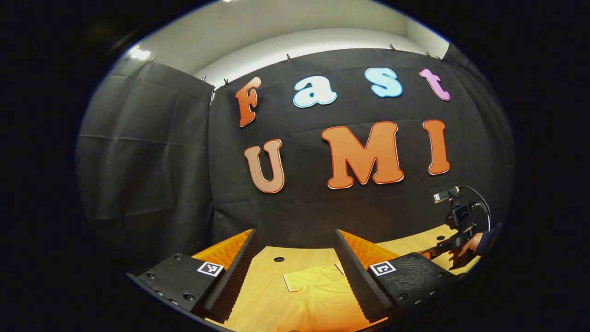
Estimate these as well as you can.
Q1. How much distance separates the camera from the spot at (332, 128)?
A1. 70.7 centimeters

Q2. What is the direct line distance between the spot at (360, 113) and the spot at (375, 220)?
A2. 64.9 centimeters

Q3. Tell me the distance from the viewpoint to the spot at (362, 226).
A3. 67.5 centimeters

Q4. Which is farther out, the spot at (317, 134) or the spot at (398, 167)?
A4. the spot at (317, 134)

Q5. What's the distance from my viewpoint to the spot at (375, 220)?
A5. 64.7 centimeters

Q6. Quick check: how far is the spot at (398, 167) from the spot at (362, 226)?
A6. 39.5 centimeters

